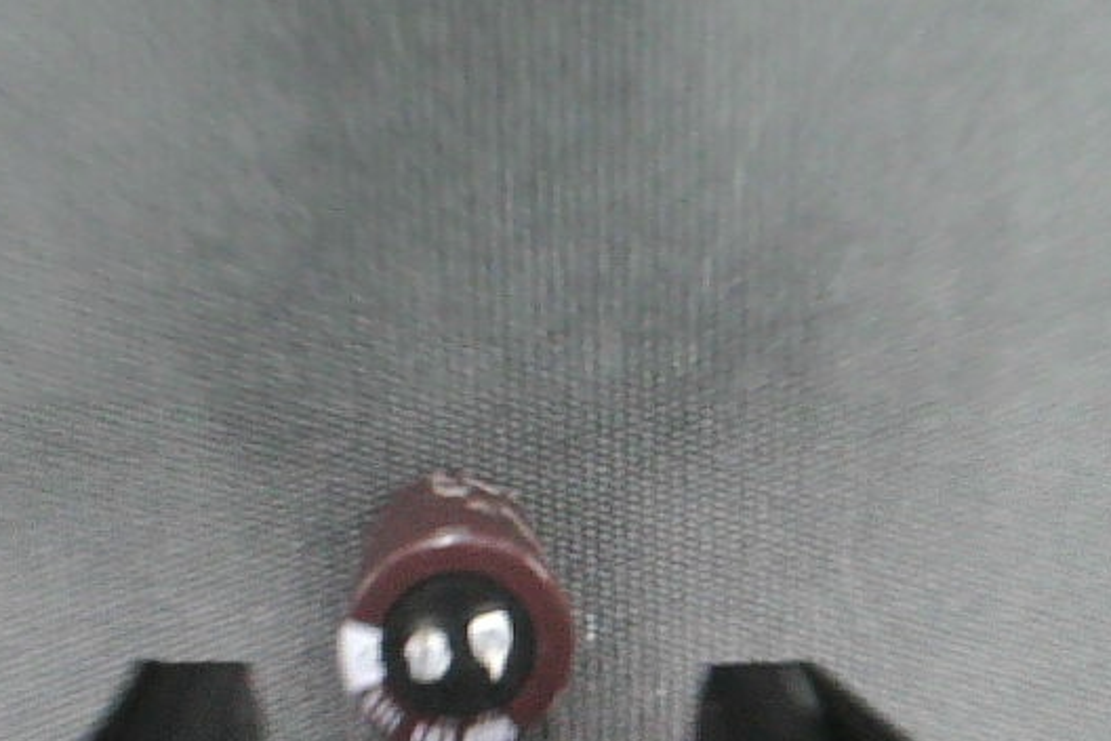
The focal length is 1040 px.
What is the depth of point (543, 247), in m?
0.164
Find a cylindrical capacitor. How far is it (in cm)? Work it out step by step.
Location: (459, 626)
Opposite edges: (356, 588), (570, 651)
Size in the image = √((570 - 356)² + (651 - 588)²) = 223 px
Physical size ≈ 2.6 cm
Distance from the camera = focal length · physical size / size in the image = 1040 · 2.6 / 223 = 12.1 cm
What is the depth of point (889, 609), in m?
0.177
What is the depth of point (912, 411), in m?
0.172
